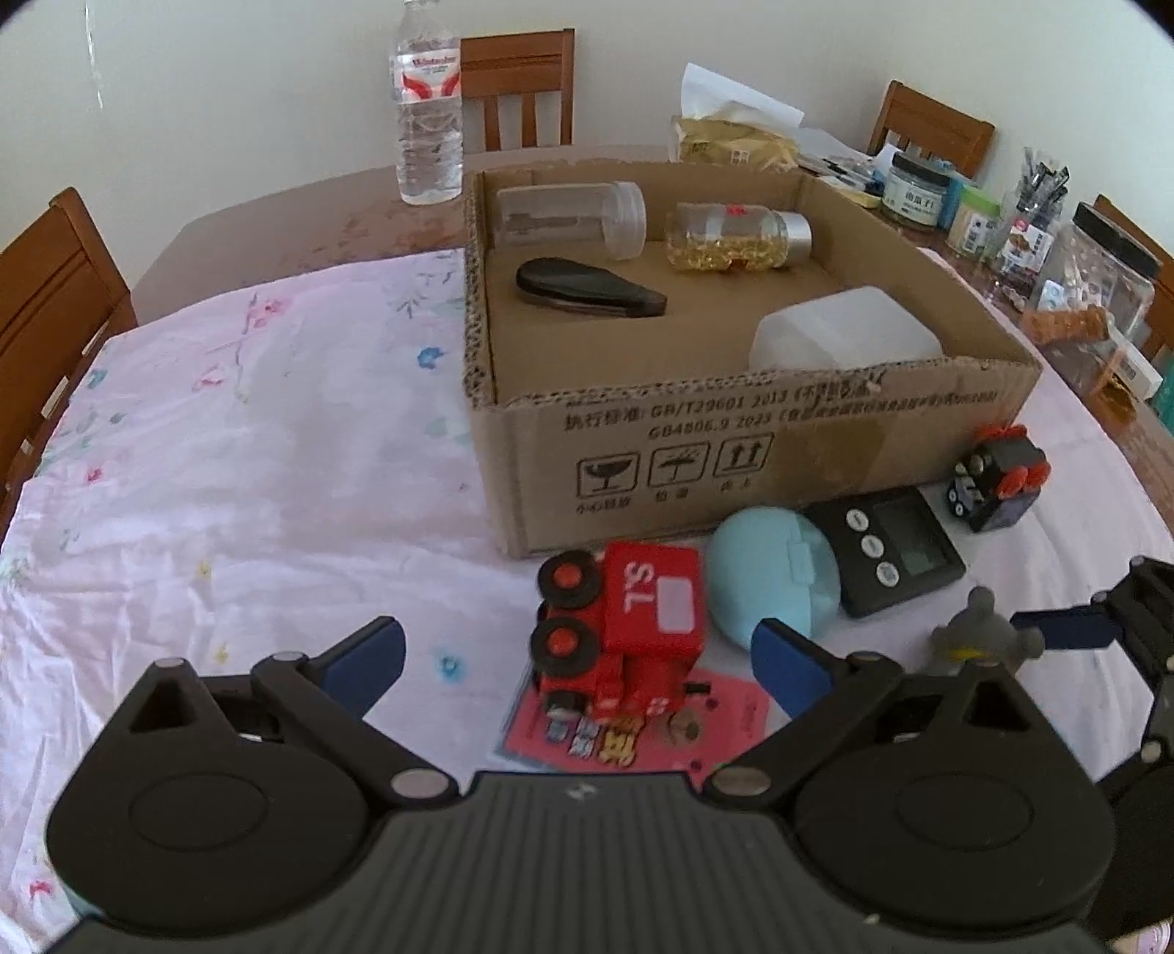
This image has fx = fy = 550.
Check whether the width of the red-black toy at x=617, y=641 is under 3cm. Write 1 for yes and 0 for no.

0

